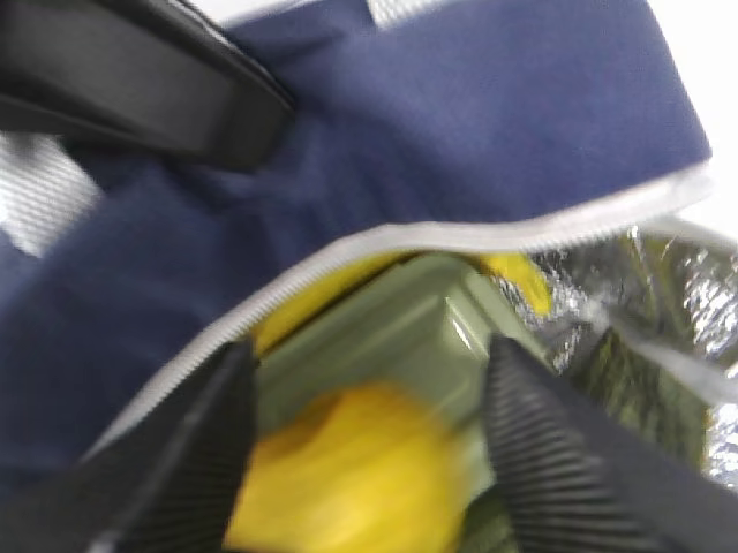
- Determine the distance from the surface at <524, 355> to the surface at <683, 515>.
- The distance is about 4.6 centimetres.
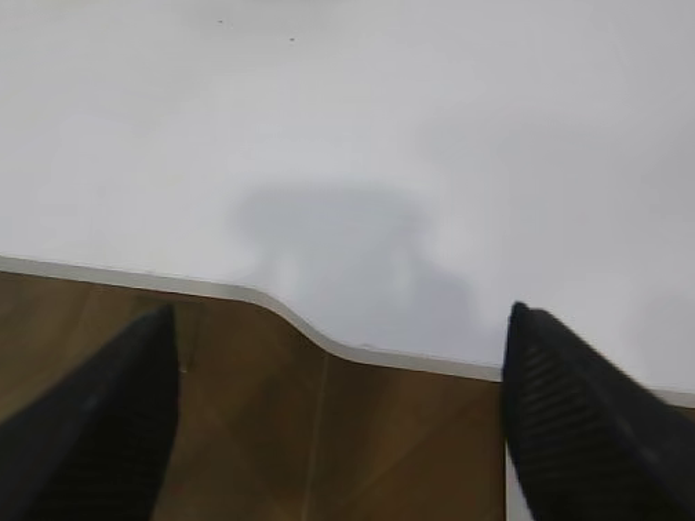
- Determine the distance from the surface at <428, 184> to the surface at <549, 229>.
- The distance is about 7.0 centimetres.
